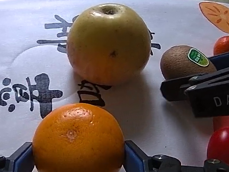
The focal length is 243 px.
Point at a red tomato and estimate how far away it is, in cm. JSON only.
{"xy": [224, 145], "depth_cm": 16.2}
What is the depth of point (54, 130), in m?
0.131
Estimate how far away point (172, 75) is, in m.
0.200
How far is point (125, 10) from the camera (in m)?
0.195
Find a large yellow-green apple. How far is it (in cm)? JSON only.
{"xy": [108, 44], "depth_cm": 17.9}
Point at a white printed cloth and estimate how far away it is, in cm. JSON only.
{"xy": [25, 48], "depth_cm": 24.0}
